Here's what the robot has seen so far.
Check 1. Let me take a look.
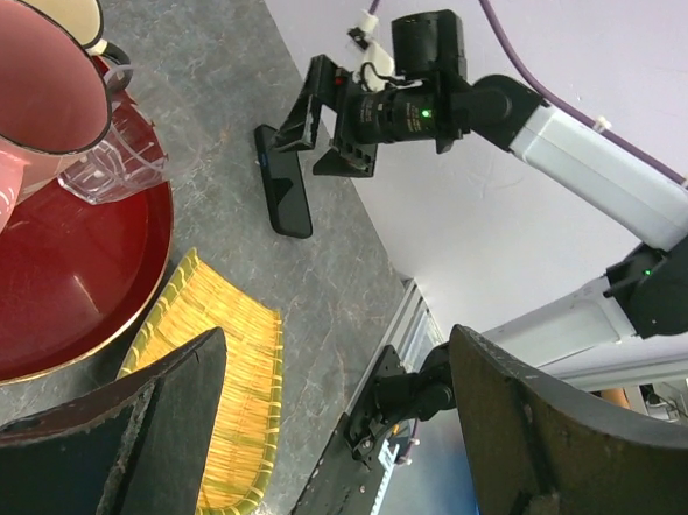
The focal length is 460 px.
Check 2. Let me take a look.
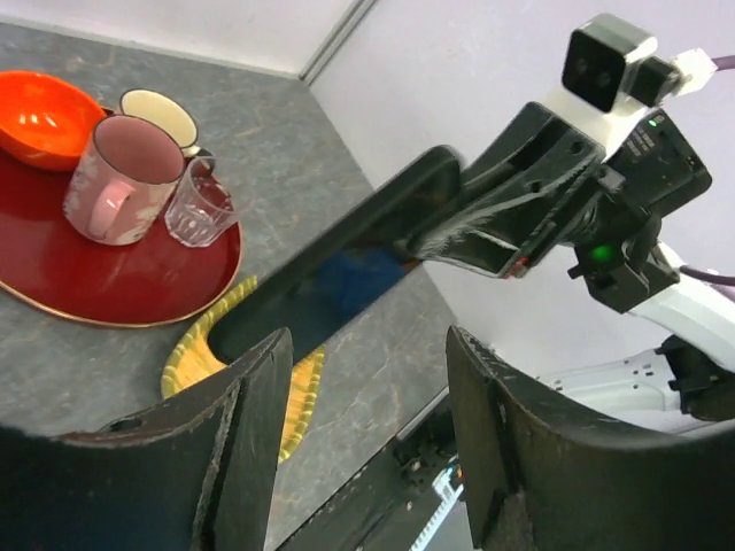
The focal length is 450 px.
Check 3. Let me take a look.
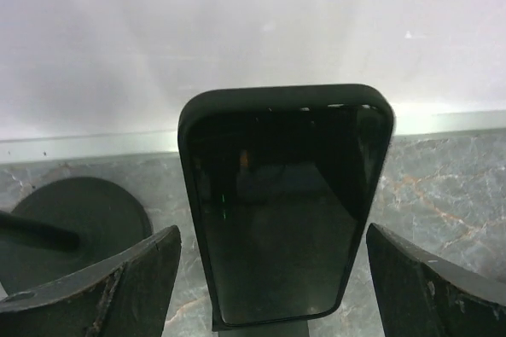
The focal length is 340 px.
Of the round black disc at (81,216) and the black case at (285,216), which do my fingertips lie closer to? closer: the black case
